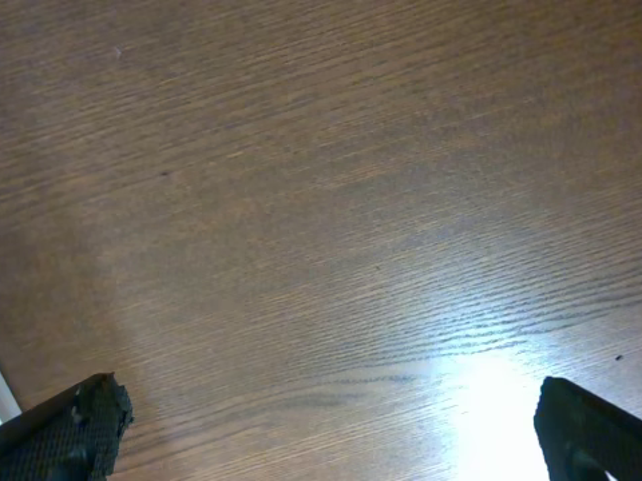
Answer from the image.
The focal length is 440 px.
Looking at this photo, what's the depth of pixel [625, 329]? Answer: Roughly 28.3 centimetres from the viewpoint.
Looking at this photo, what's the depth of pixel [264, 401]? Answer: Roughly 27.9 centimetres from the viewpoint.
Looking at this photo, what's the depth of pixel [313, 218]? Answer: Roughly 25.4 centimetres from the viewpoint.
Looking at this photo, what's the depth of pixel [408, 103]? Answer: Roughly 24.3 centimetres from the viewpoint.
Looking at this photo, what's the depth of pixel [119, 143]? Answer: Roughly 23.9 centimetres from the viewpoint.
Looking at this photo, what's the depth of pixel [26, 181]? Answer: Roughly 24.1 centimetres from the viewpoint.
